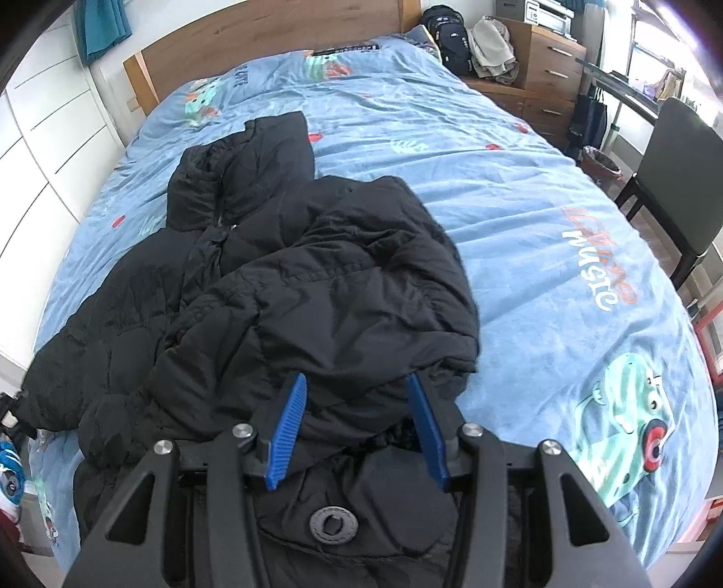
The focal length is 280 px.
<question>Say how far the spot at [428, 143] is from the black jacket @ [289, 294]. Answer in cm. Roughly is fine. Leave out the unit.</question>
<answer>44</answer>
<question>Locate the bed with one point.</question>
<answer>[542, 225]</answer>
